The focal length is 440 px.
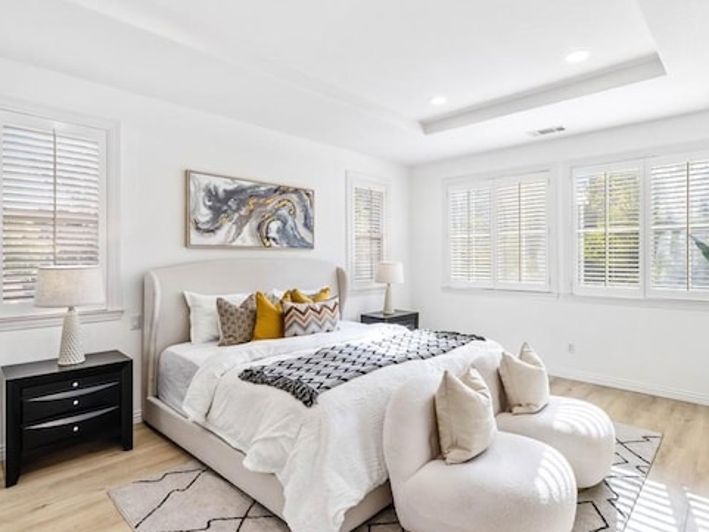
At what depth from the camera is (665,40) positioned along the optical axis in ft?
7.85

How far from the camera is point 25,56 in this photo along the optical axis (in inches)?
117

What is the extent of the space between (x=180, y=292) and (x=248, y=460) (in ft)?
6.03

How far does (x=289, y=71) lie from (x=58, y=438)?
9.25ft

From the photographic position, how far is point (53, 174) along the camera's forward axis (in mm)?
3203

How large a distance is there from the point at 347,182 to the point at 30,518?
3.88 metres

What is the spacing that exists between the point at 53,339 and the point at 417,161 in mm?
4218

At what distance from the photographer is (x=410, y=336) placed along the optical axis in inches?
133

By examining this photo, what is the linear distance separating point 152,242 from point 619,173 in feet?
14.1

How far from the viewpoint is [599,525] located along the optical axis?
2.03 metres

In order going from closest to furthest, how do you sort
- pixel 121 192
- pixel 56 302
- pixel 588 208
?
pixel 56 302, pixel 121 192, pixel 588 208

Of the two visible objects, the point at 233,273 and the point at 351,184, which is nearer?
the point at 233,273

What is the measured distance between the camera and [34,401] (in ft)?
8.99

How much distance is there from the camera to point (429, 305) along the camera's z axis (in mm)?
5773

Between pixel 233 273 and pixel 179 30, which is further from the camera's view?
pixel 233 273

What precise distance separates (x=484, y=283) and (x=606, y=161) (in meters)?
1.88

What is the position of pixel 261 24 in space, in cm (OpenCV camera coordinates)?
(-53, -141, 260)

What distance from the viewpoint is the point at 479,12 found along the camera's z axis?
2.39 m

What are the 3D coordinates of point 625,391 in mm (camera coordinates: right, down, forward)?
(2633, 1214, 4017)

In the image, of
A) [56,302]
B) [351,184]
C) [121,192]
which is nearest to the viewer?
[56,302]

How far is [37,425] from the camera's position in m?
2.75

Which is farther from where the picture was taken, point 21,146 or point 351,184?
point 351,184

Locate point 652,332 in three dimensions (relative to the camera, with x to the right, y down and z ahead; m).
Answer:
(2.82, 0.63, 3.89)
